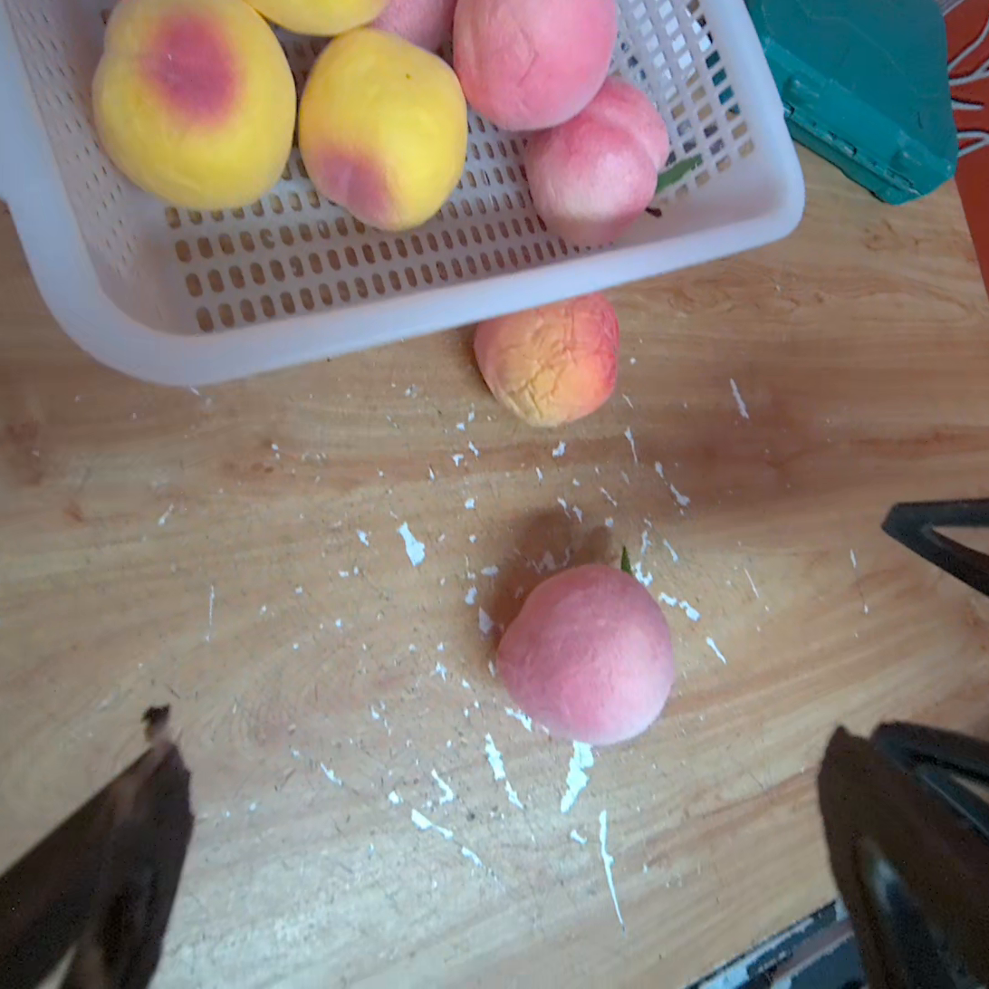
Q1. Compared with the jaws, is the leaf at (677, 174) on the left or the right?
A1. right

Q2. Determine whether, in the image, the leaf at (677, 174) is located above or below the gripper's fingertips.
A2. above

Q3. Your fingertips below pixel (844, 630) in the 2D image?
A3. yes

